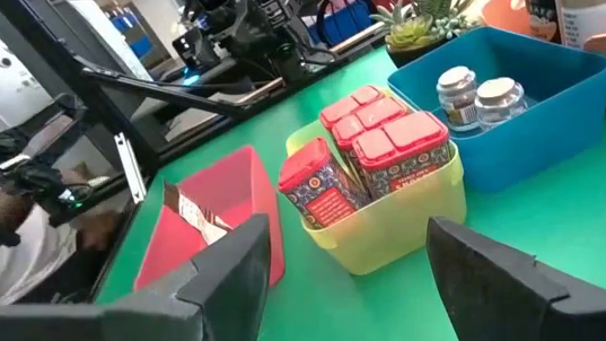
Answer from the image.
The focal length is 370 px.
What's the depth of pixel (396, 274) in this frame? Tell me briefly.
Close to 285 mm.
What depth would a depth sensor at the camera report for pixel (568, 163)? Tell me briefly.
283 mm or so.
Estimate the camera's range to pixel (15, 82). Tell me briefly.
2373 mm.
